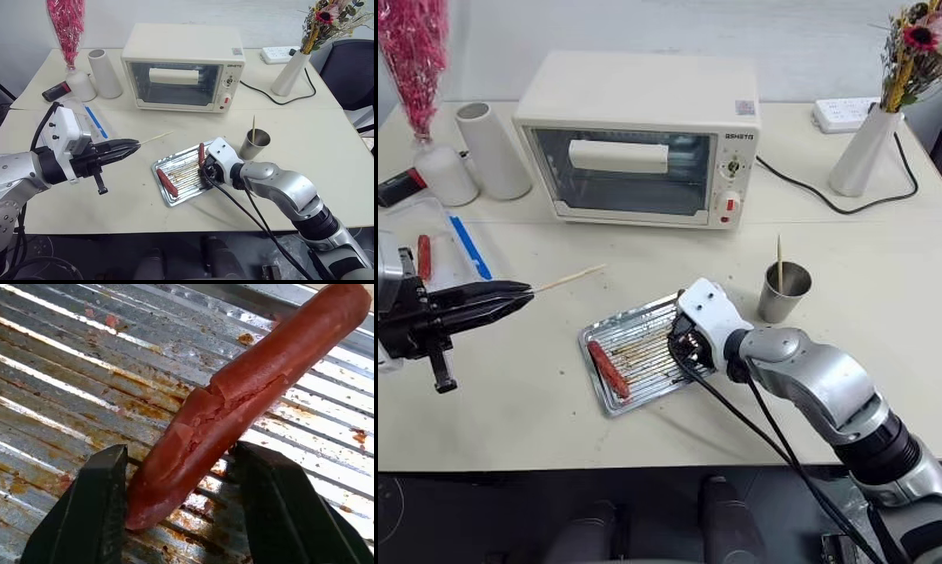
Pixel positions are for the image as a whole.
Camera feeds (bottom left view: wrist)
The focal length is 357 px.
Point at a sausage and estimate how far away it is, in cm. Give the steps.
Position in the image: (246, 396)
Endpoints: (214, 376), (256, 419)
Apparent size = sqrt((256 - 214)^2 + (419 - 376)^2) = 60 px
Actual size: about 1.7 cm
Depth = focal length * actual size / apparent size = 357 * 1.7 / 60 = 10.1 cm
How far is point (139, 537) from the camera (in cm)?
9.9
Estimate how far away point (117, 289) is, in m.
0.130
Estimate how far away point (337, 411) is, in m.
0.114
